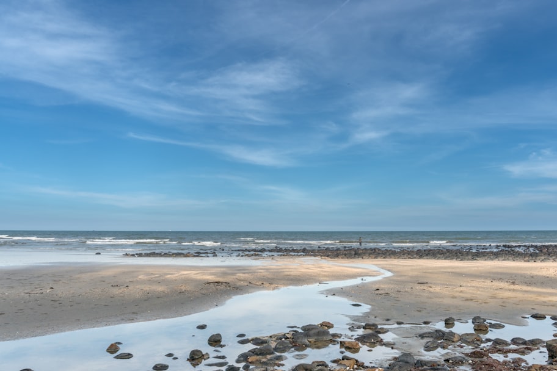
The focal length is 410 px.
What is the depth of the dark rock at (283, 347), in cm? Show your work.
Endpoints: (273, 347), (293, 346)
Real size ≈ 35.9 cm
Size in pixels = √((293 − 273)² + (347 − 346)²) = 20 px
Distance from the camera = focal length × real size / size in pixels = 410 × 35.9 / 20 = 736.0 cm
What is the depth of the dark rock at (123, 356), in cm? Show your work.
Endpoints: (113, 357), (133, 357)
Real size ≈ 33.9 cm
Size in pixels = 133 − 113 = 20 px
Distance from the camera = focal length × real size / size in pixels = 410 × 33.9 / 20 = 695.0 cm
